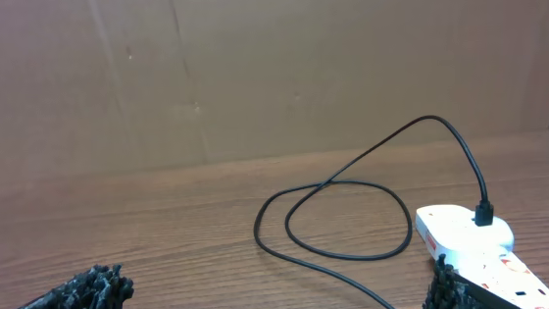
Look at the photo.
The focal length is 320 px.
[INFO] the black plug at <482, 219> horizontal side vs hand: Right.
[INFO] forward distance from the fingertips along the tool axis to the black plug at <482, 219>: 16.9 centimetres.
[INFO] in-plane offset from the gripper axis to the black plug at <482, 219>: 18.5 centimetres to the right, 9.0 centimetres down.
